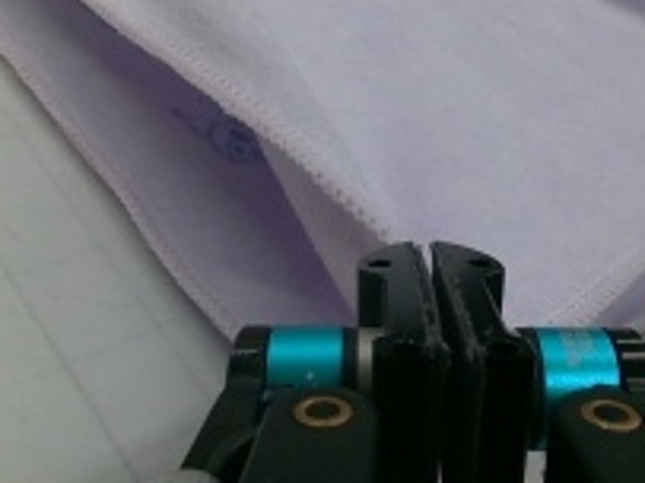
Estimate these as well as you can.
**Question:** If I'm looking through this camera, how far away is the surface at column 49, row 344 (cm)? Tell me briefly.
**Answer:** Somewhere near 13.8 cm.

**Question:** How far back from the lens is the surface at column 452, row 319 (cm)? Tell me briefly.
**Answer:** The surface at column 452, row 319 sits about 8.6 cm away.

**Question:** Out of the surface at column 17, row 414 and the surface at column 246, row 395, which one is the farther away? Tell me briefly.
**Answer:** The surface at column 17, row 414.

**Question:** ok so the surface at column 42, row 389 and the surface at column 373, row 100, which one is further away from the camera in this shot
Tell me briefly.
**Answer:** The surface at column 373, row 100 is further.

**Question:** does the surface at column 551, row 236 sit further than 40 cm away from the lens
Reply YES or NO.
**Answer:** NO

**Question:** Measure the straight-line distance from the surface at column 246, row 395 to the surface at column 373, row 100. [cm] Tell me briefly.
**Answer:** About 15.0 cm apart.

